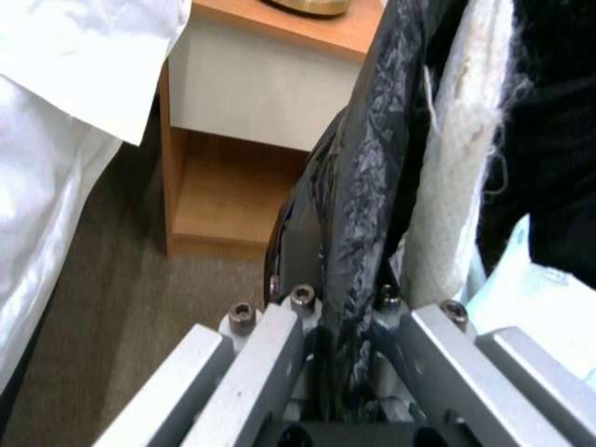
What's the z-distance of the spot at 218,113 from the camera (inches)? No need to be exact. 19 in
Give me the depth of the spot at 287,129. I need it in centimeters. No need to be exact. 52 cm
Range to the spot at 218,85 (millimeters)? 465 mm
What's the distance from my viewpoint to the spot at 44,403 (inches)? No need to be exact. 20 in
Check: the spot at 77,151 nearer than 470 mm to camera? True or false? true
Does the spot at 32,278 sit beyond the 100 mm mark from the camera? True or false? true
